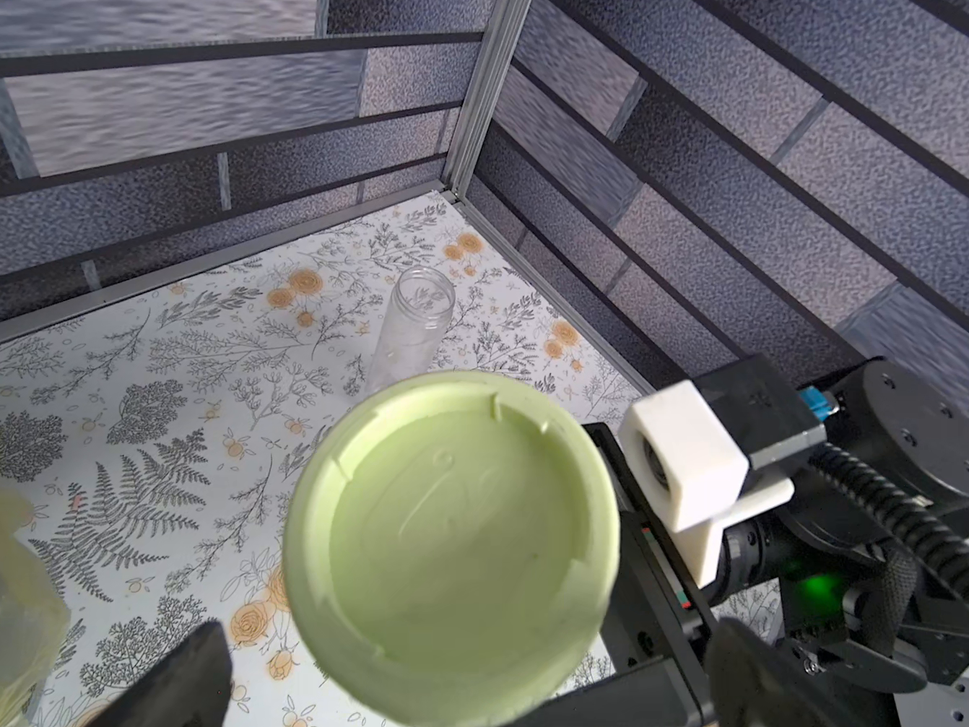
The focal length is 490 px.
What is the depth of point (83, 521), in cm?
39.1
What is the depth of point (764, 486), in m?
0.148
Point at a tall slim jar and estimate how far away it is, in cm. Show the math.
Position in the image: (414, 324)
Edges: (382, 326), (440, 342)
Size in pixels = √((440 − 382)² + (342 − 326)²) = 60 px
Real size ≈ 5.3 cm
Distance = focal length × real size / size in pixels = 490 × 5.3 / 60 = 43.3 cm
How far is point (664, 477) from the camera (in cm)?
14.3
